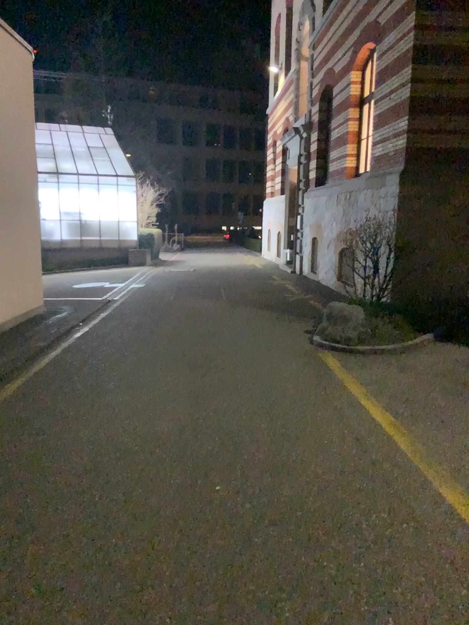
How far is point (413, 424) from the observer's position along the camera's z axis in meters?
3.87

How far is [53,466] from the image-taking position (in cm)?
331

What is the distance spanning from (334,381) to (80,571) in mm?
3116

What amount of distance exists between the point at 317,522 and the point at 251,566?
1.59 feet

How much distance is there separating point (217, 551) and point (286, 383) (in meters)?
2.56

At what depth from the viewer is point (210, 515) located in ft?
8.93

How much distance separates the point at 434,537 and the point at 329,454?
0.98m

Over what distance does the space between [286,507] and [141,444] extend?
1238 mm

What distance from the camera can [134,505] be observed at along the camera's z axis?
283 cm

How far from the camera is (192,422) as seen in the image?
13.1 ft

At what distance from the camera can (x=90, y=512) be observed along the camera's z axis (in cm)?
277

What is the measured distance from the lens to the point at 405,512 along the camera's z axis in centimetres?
271

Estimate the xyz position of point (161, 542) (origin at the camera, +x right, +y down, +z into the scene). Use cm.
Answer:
(-35, 114, 249)

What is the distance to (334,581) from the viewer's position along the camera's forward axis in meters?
2.21

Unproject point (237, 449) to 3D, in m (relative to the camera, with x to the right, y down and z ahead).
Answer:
(0.02, 0.97, 3.51)

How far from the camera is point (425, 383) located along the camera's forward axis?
4766mm

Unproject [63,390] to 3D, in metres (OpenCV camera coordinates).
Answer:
(-1.55, 0.77, 4.72)
